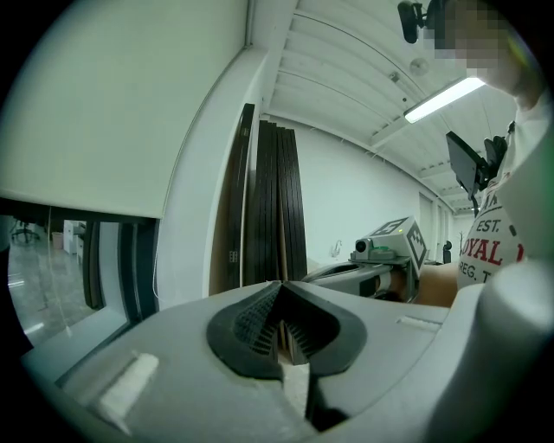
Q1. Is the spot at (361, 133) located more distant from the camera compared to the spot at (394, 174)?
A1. no

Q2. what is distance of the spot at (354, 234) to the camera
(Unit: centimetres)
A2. 178

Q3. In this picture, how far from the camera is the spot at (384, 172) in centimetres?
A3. 201

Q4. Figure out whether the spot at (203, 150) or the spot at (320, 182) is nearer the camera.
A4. spot at (203, 150)

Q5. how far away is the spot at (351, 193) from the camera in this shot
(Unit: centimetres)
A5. 183

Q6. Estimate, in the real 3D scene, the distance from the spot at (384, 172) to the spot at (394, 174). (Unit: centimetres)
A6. 34

